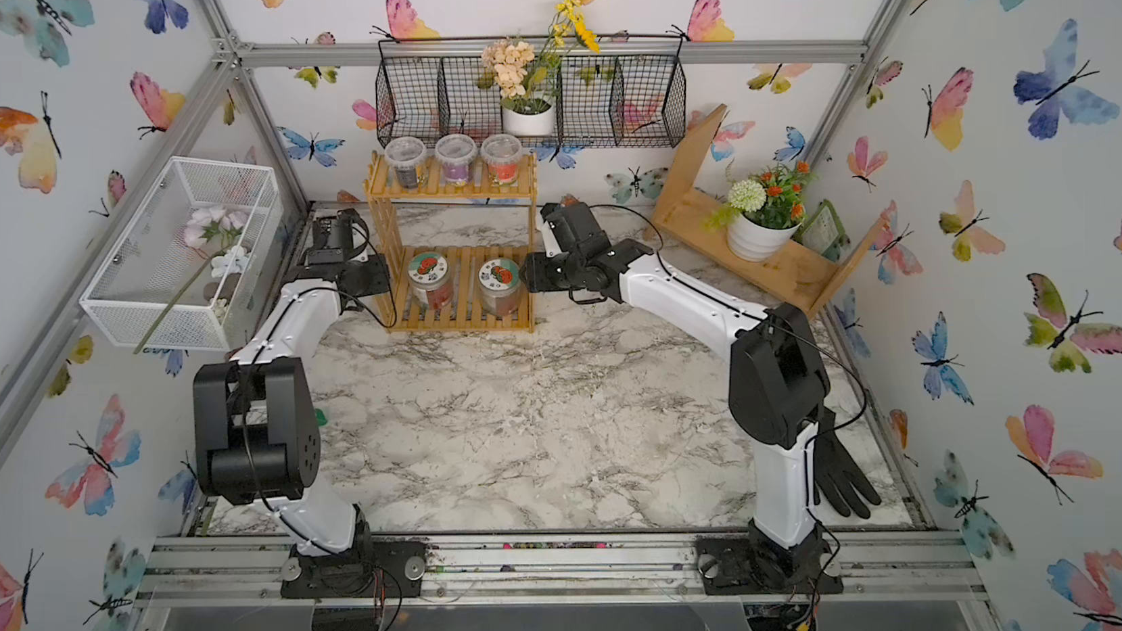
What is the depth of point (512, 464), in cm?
85.5
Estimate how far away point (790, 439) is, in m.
0.533
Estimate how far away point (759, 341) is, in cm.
54.7
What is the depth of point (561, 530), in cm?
79.8
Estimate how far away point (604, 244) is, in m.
0.738
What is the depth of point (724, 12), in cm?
92.6
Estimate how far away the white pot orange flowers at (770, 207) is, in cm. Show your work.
Opposite edges: (743, 180), (796, 234)
Physical size ≈ 14.0 cm
Size in the image = √((796 − 743)² + (234 − 180)²) = 76 px
Focal length ≈ 510 px
Depth = focal length × physical size / size in the image = 510 × 14.0 / 76 = 93.9 cm
